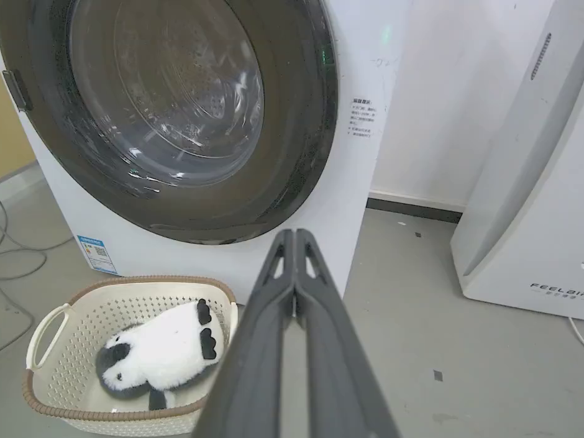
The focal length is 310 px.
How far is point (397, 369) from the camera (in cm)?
60.9
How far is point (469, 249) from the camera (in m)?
0.752
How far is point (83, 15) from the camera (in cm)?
40.8
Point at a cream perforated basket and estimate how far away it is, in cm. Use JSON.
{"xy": [117, 303], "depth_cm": 58.4}
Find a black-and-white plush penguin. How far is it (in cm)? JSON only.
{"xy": [156, 355], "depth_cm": 49.5}
